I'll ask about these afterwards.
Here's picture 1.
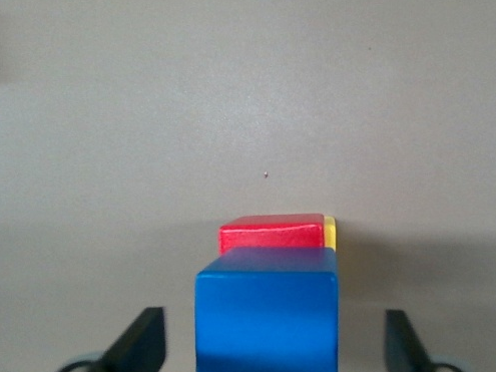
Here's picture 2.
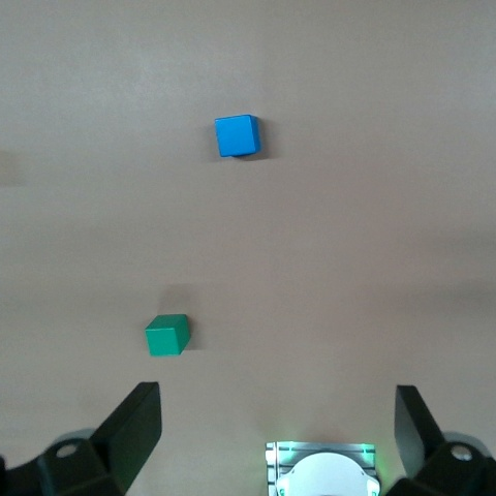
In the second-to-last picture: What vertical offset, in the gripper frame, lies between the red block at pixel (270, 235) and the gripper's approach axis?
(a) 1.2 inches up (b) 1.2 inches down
a
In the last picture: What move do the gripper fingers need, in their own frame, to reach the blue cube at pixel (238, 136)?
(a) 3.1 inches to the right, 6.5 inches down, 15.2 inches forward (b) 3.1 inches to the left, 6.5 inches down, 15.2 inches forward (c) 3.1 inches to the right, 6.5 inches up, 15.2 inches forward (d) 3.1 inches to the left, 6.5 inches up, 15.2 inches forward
d
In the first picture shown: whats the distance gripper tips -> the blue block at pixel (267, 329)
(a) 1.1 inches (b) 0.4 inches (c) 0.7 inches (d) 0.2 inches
a
